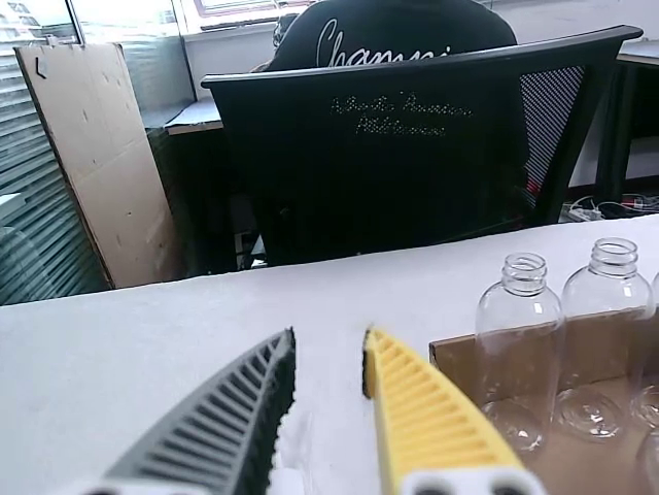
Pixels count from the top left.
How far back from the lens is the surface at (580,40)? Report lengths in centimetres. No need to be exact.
The camera is 47 cm from the surface at (580,40).

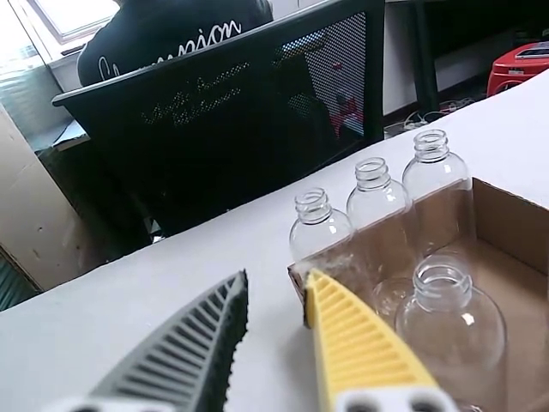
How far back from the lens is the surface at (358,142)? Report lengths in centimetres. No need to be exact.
The camera is 70 cm from the surface at (358,142).

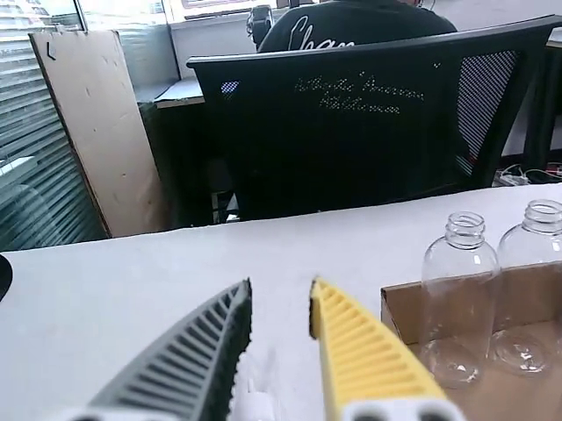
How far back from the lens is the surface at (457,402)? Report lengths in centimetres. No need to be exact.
The camera is 24 cm from the surface at (457,402).

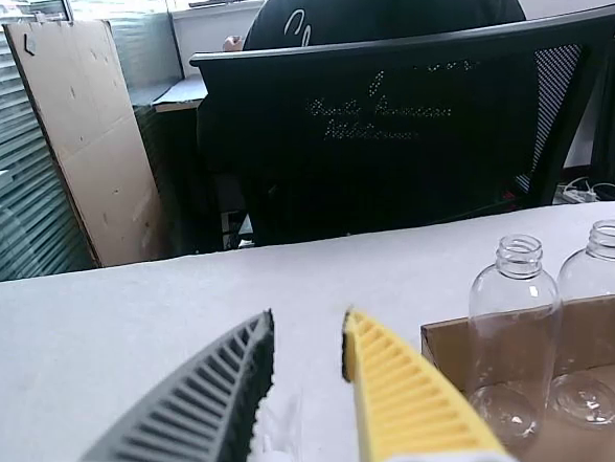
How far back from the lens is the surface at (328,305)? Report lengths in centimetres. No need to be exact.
The camera is 39 cm from the surface at (328,305).

